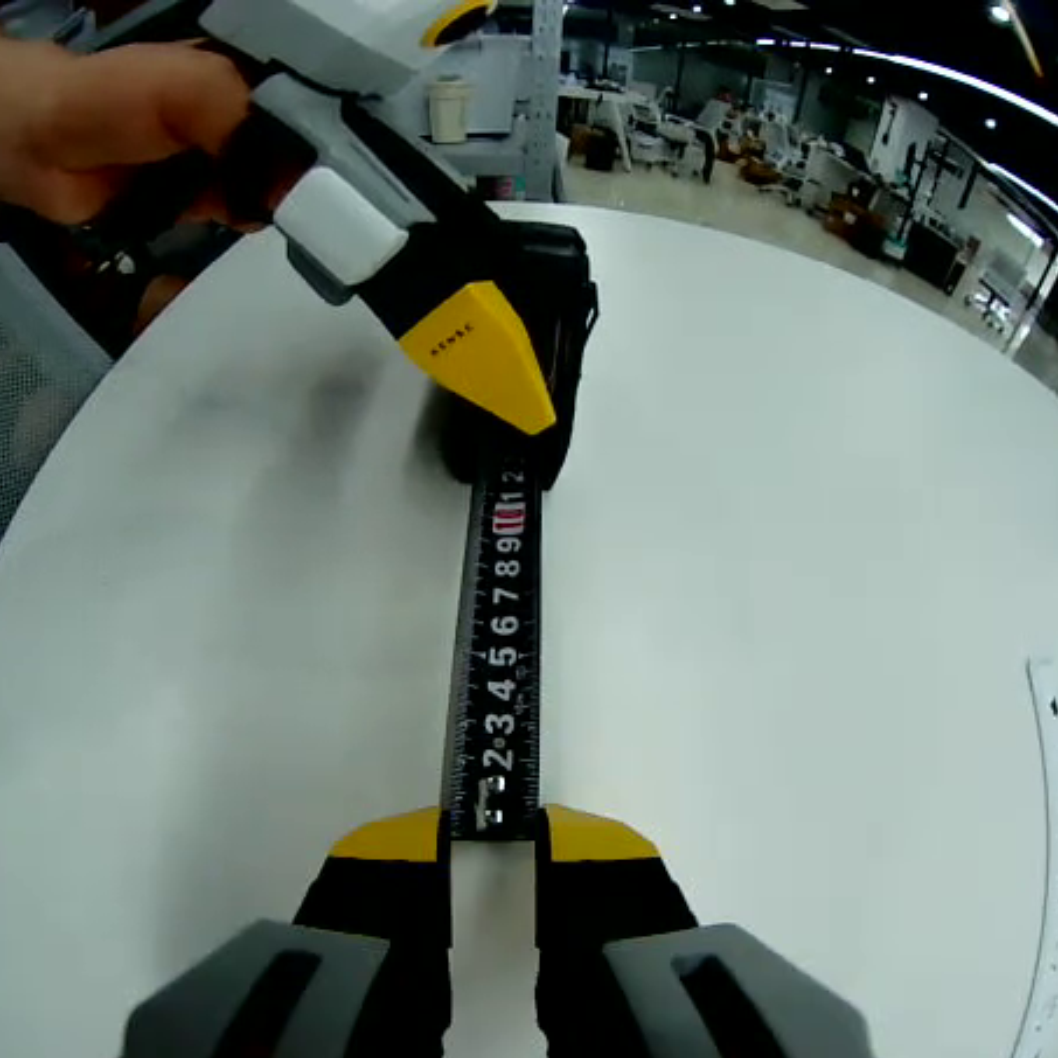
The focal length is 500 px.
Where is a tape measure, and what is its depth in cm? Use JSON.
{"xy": [489, 788], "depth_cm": 11.2}
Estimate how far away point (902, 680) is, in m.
0.146
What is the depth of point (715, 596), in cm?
16.4
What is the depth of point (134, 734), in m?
0.132
